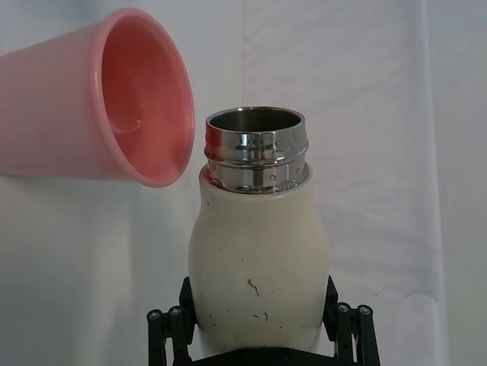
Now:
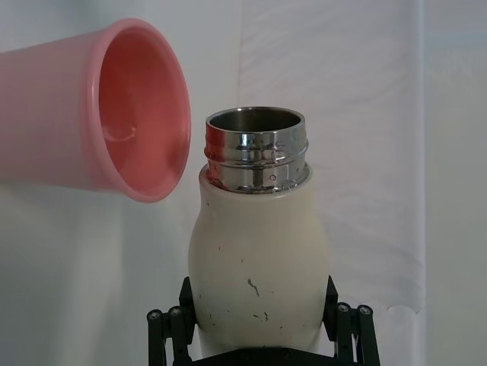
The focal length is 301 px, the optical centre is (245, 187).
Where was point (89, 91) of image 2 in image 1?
[92, 74]
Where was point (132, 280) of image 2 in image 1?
[146, 275]
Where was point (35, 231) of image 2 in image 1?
[50, 226]
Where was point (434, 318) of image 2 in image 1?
[454, 306]
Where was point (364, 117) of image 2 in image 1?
[370, 106]
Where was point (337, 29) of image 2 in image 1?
[338, 20]
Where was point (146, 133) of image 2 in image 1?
[151, 124]
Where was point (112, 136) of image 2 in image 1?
[119, 128]
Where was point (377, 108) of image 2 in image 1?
[382, 96]
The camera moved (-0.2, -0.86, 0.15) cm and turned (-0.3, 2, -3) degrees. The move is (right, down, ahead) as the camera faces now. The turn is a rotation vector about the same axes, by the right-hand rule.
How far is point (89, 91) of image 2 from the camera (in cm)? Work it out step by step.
In image 1: (92, 74)
Lens distortion: small
With the camera's turn undone = (92, 74) rotated by (0.3, -2, 3) degrees = (85, 62)
Shift in y = 62 - 91 = -29 px
Pixels from centre = 62 - 187 = -125 px
Depth = (focal length × move down - pixels from centre × move ahead) / shift = (301 × (-0.86) - (-125) × 0.15) / (-29) = (-258.86 - (-18.75)) / (-29) = -240.11 / (-29) = 8.3 cm
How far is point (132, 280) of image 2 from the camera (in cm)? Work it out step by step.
In image 1: (146, 275)
Lens distortion: small
With the camera's turn undone = (146, 275) rotated by (0.3, -2, 3) degrees = (130, 269)
Shift in y = 269 - 280 = -11 px
Pixels from centre = 269 - 187 = 82 px
Depth = (focal length × move down - pixels from centre × move ahead) / shift = (301 × (-0.86) - 82 × 0.15) / (-11) = (-258.86 - 12.3) / (-11) = -271.16 / (-11) = 24.7 cm
